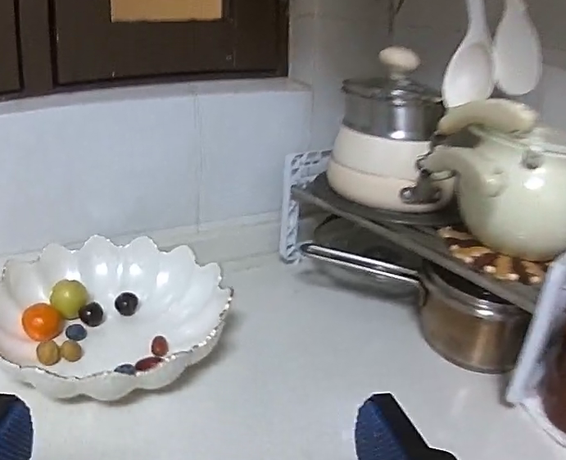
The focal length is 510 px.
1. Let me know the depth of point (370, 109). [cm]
58.9
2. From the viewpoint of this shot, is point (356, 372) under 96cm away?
Yes.
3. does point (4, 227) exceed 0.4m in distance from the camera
Yes.
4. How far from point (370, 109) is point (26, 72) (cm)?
44.2
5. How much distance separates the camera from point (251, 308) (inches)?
25.3
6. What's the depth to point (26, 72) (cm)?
58.1
